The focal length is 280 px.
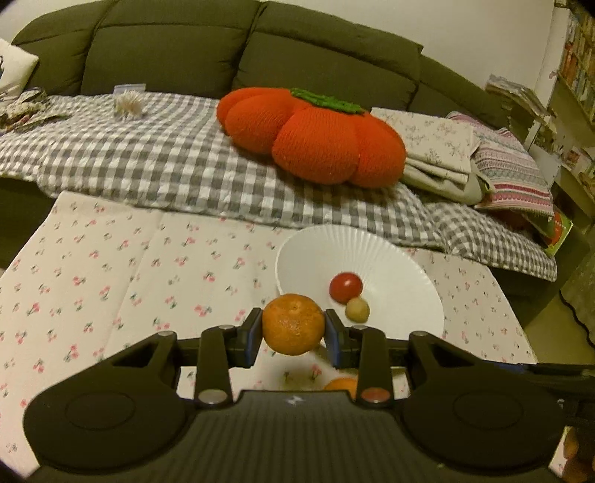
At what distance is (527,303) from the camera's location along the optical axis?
26.56 inches

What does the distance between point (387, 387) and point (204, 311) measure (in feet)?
0.77

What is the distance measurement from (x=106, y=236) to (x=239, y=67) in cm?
71.3

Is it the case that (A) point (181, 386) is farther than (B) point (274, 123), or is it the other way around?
(B) point (274, 123)

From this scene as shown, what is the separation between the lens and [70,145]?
0.32 meters

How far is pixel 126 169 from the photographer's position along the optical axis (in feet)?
1.11

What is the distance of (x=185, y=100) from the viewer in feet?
2.08

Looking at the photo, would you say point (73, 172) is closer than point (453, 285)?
Yes

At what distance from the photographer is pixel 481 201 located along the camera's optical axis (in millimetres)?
580

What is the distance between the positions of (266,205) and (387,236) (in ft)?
0.65

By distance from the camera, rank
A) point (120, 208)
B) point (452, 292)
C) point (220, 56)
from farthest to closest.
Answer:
point (220, 56) → point (452, 292) → point (120, 208)

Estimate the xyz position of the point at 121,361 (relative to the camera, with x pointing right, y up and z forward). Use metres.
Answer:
(-0.054, -0.035, 0.070)

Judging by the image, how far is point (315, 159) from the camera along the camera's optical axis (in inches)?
14.50

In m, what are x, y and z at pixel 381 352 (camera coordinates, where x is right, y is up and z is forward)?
(0.029, -0.034, 0.084)

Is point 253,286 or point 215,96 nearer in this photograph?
point 253,286

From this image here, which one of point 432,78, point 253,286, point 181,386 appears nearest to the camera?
point 181,386

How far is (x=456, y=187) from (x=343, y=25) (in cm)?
66.0

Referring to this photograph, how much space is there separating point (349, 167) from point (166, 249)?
27.7cm

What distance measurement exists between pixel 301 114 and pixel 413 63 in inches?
27.77

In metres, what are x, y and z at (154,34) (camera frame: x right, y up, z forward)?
(-0.448, 0.694, 0.601)

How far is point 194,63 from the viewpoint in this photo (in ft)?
2.18

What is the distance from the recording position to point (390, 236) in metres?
0.43

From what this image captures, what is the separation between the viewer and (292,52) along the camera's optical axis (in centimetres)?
70.8
